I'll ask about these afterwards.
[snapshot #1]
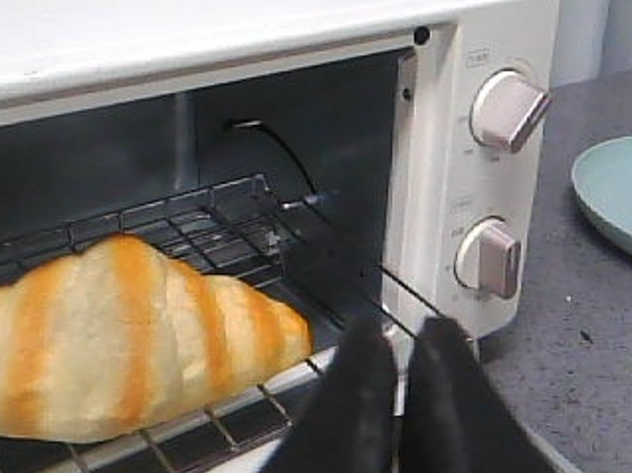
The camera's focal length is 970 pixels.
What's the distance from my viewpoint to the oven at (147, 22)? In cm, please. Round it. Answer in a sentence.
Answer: I'd estimate 34 cm.
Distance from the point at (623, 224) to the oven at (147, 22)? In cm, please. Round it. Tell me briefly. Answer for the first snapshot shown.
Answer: Roughly 38 cm in a straight line.
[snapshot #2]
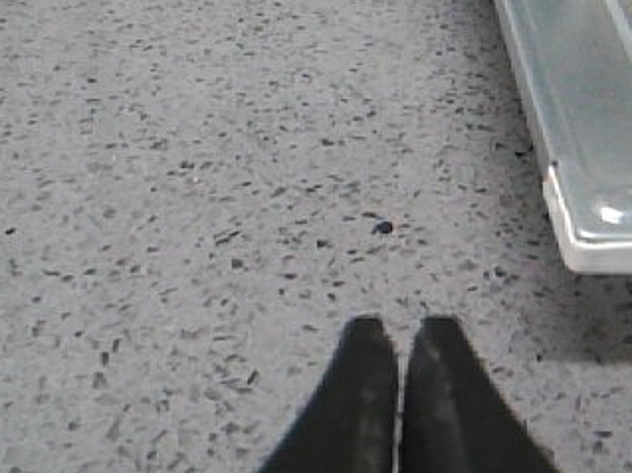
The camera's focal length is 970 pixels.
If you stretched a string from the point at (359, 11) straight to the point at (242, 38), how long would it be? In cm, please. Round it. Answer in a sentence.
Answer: It's about 3 cm.
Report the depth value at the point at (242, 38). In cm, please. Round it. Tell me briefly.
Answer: 26 cm, roughly.
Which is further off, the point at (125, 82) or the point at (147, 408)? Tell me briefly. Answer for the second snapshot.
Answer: the point at (125, 82)
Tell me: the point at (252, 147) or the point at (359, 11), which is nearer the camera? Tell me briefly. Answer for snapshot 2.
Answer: Closer: the point at (252, 147)
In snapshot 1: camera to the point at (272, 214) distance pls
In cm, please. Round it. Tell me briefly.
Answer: 51 cm, roughly.
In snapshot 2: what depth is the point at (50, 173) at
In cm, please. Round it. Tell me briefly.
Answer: Close to 22 cm.
